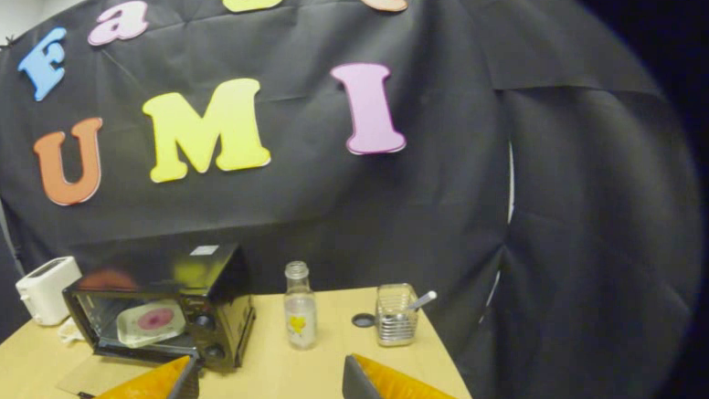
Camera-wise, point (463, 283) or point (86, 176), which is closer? point (86, 176)
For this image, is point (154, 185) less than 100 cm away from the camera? yes
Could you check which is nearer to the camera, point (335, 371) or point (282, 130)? point (335, 371)
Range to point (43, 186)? 56.7 cm
